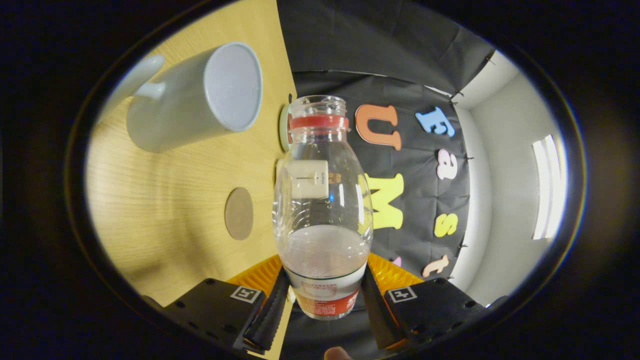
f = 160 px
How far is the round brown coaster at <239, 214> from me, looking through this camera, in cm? Roughly 24.2 cm.
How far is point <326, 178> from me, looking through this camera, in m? Roughly 0.087 m.
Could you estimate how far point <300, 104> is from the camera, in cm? Roughly 8.8 cm.
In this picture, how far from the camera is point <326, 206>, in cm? Roughly 8.7 cm.
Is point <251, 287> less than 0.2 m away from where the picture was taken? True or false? True.
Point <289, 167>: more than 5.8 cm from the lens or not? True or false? True.
